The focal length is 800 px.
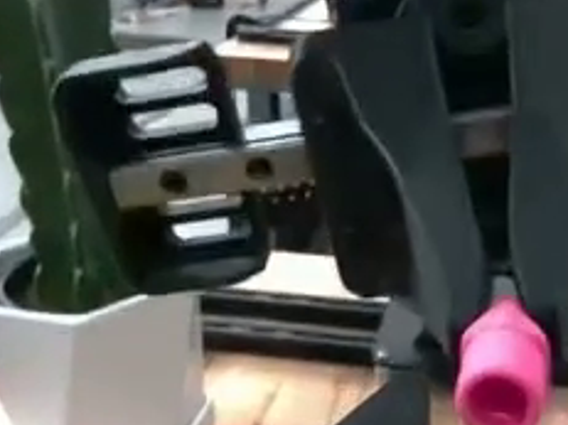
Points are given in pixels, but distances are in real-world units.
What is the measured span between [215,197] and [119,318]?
29.3 cm

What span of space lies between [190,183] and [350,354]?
18.97 inches

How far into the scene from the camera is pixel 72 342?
0.476m

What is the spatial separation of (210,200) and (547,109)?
0.298ft

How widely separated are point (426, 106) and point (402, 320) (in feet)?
1.708

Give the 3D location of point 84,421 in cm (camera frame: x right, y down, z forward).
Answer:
(-11.8, 12.8, 51.0)

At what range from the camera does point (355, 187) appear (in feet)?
0.568

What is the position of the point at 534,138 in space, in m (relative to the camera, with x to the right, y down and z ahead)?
(0.048, -0.014, 0.147)

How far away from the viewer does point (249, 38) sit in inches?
72.26

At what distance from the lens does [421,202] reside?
15.0 centimetres

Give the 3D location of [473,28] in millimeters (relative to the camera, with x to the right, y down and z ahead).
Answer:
(42, -41, 174)

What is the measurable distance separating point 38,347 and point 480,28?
382 millimetres

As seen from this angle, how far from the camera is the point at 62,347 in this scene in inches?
18.83

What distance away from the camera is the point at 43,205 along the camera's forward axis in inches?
19.92

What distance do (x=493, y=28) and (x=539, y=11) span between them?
0.012m

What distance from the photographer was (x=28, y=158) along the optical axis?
501 millimetres

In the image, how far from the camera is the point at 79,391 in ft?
1.628

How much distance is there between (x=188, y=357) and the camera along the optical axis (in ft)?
1.775
